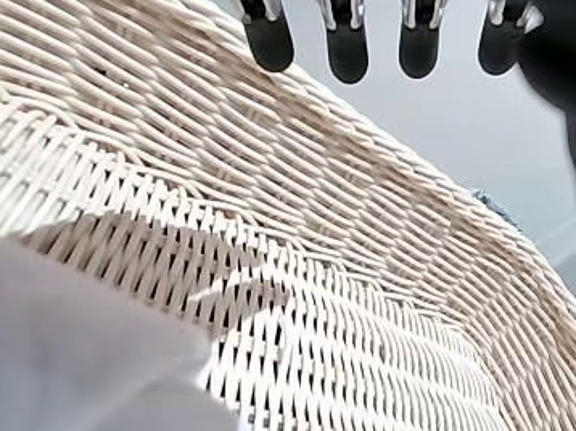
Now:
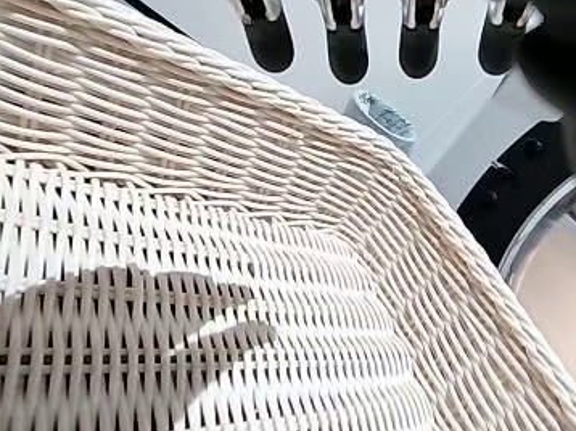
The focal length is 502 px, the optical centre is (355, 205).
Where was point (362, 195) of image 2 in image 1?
[495, 296]
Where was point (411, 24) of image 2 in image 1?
on the gripper
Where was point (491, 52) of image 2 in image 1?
on the gripper
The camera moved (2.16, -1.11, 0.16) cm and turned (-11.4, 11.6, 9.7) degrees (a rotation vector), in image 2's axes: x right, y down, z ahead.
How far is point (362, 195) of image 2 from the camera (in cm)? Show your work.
Match in image 1: (495, 296)
Lens distortion: small
Corrected for the turn = (495, 296) rotated by (11.4, -11.6, -9.7) degrees = (393, 179)
Shift in x = 393 - 362 = 31 px
Pixels from centre = 393 - 355 = 38 px
Depth = (focal length · move right - pixels from centre · move ahead) / shift = (502 · 2.16 - 38 · 0.16) / 31 = (1084.32 - 6.08) / 31 = 1078.24 / 31 = 34.8 cm
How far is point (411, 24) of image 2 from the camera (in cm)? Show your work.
Match in image 1: it moves with the camera, so can't triangulate
Depth by eye ≈ 16.6 cm
